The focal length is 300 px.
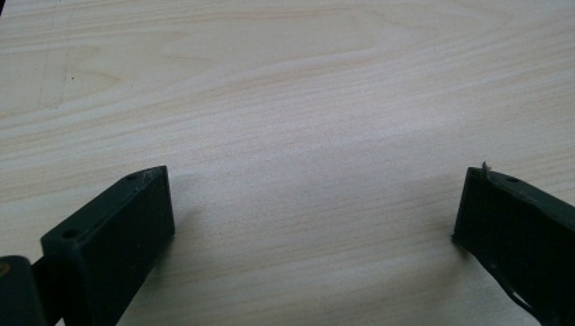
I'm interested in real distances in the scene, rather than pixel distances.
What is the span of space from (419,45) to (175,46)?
0.12m

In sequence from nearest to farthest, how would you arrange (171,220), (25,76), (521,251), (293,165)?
(521,251) → (171,220) → (293,165) → (25,76)

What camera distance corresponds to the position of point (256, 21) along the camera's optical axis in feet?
0.48

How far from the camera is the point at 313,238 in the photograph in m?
0.10

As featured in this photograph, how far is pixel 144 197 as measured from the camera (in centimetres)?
7.5

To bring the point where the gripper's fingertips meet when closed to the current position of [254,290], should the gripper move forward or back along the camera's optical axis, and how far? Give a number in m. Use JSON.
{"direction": "back", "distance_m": 0.020}

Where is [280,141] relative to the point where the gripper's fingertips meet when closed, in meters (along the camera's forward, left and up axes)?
(0.004, 0.013, 0.016)

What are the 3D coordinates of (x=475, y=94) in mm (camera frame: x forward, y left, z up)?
(126, -81, 30)

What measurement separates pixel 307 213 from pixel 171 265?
4.9 cm

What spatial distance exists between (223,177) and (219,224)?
1.8 cm

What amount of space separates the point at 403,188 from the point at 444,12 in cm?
10.1

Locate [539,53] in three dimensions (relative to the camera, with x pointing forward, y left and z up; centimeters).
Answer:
(13.5, -11.6, 5.1)

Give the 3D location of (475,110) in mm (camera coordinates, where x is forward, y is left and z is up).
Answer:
(122, -78, 22)

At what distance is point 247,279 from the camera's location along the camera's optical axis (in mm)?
95

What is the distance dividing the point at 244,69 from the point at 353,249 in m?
0.09

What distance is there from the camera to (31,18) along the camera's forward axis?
0.15m

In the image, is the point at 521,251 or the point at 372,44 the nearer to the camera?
the point at 521,251

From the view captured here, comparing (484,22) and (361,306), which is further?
(484,22)

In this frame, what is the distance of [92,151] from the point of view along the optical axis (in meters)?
0.12

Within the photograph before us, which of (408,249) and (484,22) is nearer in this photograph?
(408,249)

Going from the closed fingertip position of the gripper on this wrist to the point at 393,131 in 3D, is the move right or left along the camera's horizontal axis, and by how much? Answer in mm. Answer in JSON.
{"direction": "right", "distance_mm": 33}

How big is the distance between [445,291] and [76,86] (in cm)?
16.8

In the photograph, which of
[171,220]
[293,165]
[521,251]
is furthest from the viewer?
[293,165]

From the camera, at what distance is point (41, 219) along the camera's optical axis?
4.15 inches

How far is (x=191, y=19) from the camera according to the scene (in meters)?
0.15

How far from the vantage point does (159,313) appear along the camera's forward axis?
9.3 cm

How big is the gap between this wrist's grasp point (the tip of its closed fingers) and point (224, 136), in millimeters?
40
